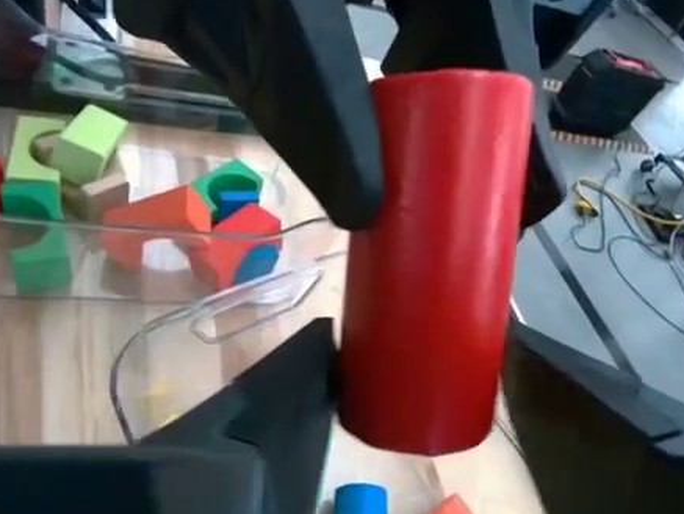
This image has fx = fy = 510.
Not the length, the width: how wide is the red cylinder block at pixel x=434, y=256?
2.6 centimetres
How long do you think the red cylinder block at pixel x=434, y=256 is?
5.9 centimetres
